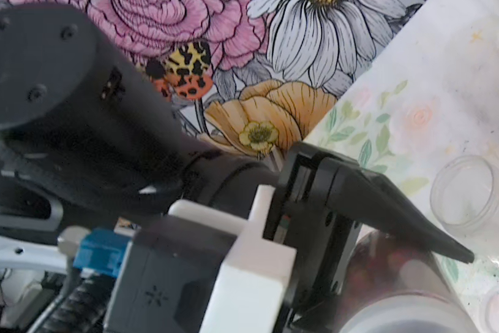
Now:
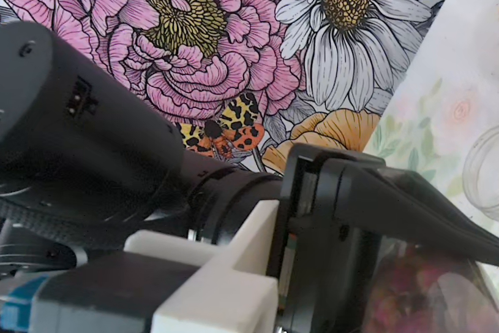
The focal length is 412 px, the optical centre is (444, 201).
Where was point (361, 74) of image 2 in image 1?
[326, 53]
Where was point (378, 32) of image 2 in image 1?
[350, 17]
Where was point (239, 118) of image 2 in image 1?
[187, 64]
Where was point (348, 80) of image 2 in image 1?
[311, 55]
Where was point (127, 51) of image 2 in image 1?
out of view
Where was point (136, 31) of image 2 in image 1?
out of view
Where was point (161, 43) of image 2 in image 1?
out of view
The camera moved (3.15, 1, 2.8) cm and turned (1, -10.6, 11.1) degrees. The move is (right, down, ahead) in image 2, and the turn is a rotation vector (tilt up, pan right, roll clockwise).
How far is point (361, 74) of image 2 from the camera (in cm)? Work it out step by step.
Match in image 1: (326, 53)
Lens distortion: small, but non-square pixels can throw off triangulation
Depth by eye: about 68.5 cm
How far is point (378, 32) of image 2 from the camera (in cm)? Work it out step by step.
Match in image 1: (350, 17)
Lens distortion: small, but non-square pixels can throw off triangulation
Depth by eye: about 66.5 cm
